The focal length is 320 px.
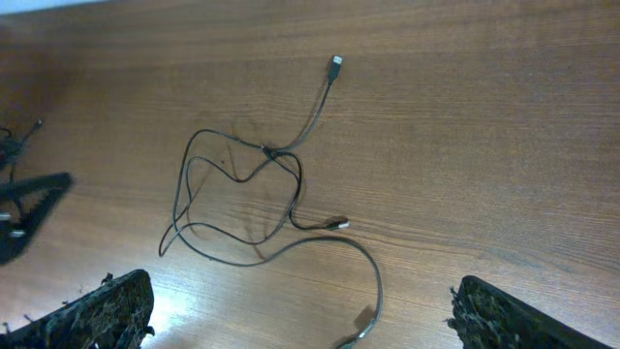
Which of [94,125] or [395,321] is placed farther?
[94,125]

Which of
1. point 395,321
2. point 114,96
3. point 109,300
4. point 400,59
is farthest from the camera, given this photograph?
point 114,96

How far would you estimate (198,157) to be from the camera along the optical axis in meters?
0.550

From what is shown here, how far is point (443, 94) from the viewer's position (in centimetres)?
42.7

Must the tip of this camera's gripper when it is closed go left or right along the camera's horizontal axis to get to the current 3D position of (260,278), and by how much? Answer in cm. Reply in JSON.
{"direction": "left", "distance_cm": 7.4}

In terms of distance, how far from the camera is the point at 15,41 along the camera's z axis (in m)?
0.758

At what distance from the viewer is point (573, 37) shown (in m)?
0.384

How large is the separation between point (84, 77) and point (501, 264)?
0.834 meters

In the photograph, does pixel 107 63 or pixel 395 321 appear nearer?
pixel 395 321

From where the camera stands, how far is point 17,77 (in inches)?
29.28

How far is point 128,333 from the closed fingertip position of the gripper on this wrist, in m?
0.049

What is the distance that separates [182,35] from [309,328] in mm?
557

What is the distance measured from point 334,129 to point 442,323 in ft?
0.983

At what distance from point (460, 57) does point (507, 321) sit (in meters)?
0.432

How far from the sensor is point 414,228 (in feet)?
1.389

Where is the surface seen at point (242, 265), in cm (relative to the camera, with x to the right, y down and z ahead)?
(-10.3, 14.6, 50.3)

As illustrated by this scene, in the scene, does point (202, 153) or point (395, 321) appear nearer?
point (395, 321)

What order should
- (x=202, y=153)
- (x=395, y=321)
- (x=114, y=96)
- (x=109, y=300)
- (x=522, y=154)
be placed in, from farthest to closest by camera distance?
(x=114, y=96) → (x=202, y=153) → (x=395, y=321) → (x=522, y=154) → (x=109, y=300)

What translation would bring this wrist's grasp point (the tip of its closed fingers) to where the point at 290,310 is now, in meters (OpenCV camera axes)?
(-0.026, 0.170, 0.376)

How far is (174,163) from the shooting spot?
0.566 metres

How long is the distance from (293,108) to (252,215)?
18.3cm

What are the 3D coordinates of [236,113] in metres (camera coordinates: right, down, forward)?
(-0.119, -0.102, 0.532)

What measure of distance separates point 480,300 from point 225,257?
480 millimetres

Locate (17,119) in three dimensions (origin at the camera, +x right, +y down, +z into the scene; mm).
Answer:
(-677, -127, 728)

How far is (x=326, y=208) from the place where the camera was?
0.466 m

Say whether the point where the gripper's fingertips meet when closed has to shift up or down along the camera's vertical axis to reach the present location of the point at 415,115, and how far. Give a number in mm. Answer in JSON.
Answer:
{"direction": "up", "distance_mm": 116}

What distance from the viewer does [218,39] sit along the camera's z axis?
560 millimetres
